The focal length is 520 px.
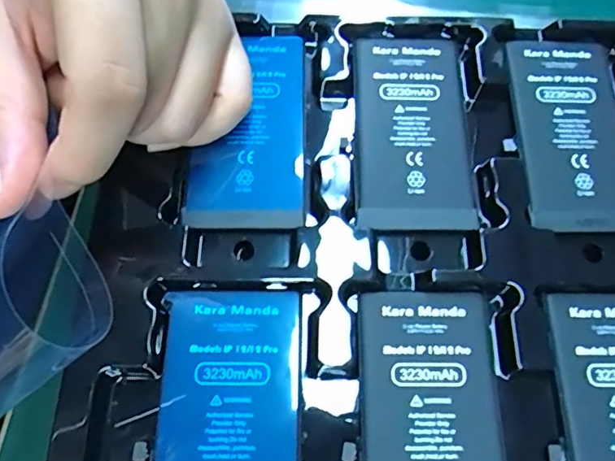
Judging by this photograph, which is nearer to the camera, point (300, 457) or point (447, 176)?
point (300, 457)

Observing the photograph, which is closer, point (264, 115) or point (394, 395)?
point (394, 395)

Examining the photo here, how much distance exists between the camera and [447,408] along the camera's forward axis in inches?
6.30

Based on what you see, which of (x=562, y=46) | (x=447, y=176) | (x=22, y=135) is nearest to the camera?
(x=22, y=135)

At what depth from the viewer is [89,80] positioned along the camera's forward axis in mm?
131

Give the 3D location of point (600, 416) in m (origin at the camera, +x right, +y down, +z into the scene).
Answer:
(0.092, 0.058, 0.160)

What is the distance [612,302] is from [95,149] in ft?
0.552

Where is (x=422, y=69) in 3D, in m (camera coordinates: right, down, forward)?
(0.047, -0.065, 0.209)

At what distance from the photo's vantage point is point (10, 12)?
154mm

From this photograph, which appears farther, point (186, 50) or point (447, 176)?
point (447, 176)

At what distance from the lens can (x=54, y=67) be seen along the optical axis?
165 mm

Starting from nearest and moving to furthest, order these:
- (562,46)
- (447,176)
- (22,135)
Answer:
(22,135), (447,176), (562,46)

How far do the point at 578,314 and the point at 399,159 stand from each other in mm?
82

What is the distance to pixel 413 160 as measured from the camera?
0.194 m

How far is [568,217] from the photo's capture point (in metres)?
0.183

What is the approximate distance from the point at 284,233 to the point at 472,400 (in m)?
0.082

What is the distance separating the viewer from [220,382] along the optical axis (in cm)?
16.5

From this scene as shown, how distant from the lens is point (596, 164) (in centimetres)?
19.1

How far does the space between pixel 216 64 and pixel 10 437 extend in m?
0.178

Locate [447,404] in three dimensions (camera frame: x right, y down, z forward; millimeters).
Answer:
(43, 54, 160)

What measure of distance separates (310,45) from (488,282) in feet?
0.396

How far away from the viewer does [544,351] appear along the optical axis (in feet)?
0.533
